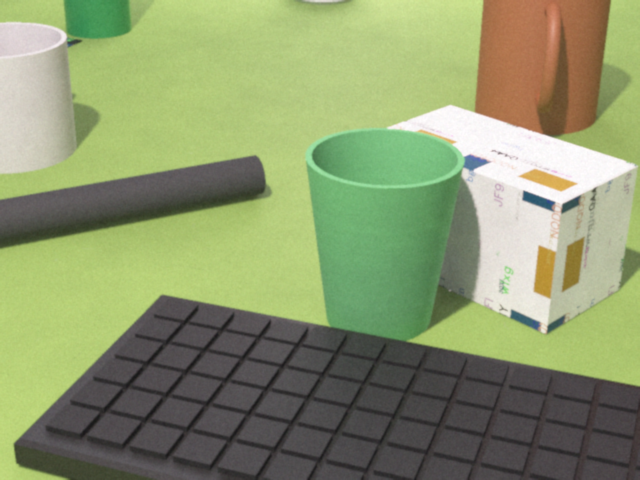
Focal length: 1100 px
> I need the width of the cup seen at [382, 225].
6.4 cm
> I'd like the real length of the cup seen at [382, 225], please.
10.3 cm
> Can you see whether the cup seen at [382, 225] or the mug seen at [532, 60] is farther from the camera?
The mug
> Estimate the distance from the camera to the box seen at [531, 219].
53.0 cm
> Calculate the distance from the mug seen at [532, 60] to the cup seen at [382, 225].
32.1 cm
